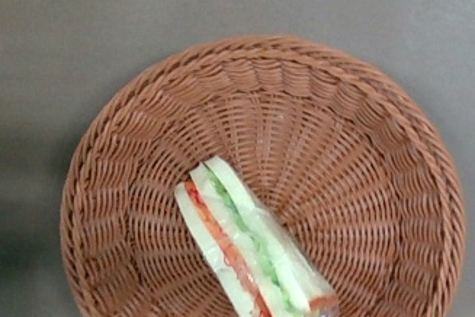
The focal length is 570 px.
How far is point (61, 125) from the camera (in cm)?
44.0
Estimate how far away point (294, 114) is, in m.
0.42
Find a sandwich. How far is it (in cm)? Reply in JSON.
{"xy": [282, 300], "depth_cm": 35.3}
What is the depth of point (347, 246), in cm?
44.8
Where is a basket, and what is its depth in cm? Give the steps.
Pixel: (334, 147)
Opposite edges: (61, 229), (464, 229)
Apparent size = 464 − 61 = 403 px
Physical size ≈ 28.9 cm
Depth = focal length × physical size ÷ apparent size = 570 × 28.9 ÷ 403 = 40.9 cm
